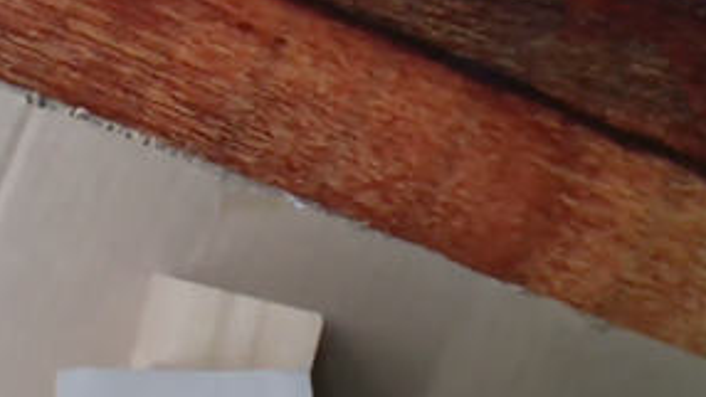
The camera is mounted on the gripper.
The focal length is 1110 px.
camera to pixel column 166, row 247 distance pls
42.3 cm.
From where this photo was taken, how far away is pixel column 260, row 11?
43.9 cm.
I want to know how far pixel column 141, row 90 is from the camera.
43.2 cm.
